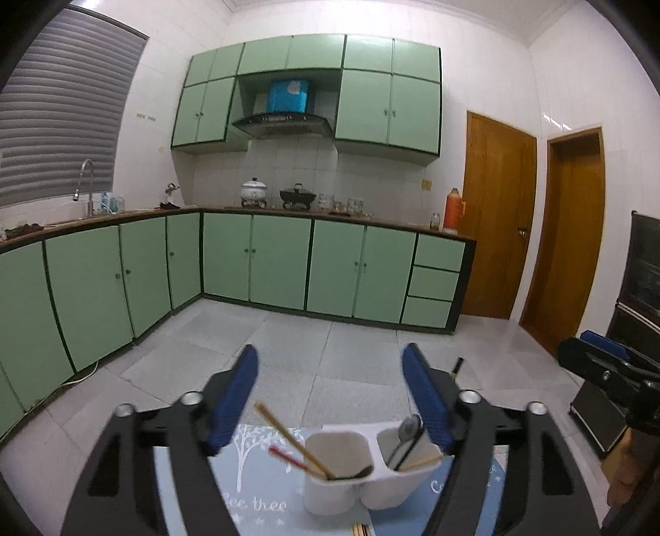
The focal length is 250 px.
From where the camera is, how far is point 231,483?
24.8cm

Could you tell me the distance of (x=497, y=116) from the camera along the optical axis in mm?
1708

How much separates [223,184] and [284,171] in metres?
0.66

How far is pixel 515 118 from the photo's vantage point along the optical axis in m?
1.67

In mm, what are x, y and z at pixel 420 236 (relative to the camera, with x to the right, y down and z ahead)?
(630, -309, 1659)

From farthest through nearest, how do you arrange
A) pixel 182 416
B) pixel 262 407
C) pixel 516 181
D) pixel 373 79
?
pixel 516 181, pixel 373 79, pixel 262 407, pixel 182 416

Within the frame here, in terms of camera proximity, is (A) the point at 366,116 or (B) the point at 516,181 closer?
(A) the point at 366,116

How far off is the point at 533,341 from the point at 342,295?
6.277ft

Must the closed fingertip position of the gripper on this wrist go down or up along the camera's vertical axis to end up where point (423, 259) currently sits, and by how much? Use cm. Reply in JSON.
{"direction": "up", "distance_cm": 18.0}

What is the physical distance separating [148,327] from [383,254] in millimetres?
1682

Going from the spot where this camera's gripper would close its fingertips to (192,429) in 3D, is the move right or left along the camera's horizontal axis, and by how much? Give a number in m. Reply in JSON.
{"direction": "left", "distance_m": 0.041}

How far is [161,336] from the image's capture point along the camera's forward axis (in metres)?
1.37

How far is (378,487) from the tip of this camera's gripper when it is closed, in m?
0.22

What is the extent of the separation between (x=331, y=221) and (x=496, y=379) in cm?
156.0

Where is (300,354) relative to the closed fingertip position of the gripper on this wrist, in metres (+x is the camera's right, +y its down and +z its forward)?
(-0.174, 0.408, 1.329)

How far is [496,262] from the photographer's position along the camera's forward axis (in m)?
2.15

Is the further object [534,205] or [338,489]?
[534,205]

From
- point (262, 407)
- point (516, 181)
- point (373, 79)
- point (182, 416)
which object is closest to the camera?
point (182, 416)

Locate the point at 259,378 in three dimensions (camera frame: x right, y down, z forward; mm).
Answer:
(-365, 504, 1202)

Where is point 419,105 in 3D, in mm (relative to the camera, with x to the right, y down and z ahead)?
(667, -1301, 1465)

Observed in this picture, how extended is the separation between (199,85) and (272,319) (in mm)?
2257

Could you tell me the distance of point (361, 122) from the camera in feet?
5.16

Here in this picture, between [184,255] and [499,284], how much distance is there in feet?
9.61

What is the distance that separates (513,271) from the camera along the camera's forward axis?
214.2 centimetres

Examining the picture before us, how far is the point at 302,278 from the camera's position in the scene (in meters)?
1.87

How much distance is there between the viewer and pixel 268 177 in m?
2.21

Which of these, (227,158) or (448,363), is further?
(227,158)
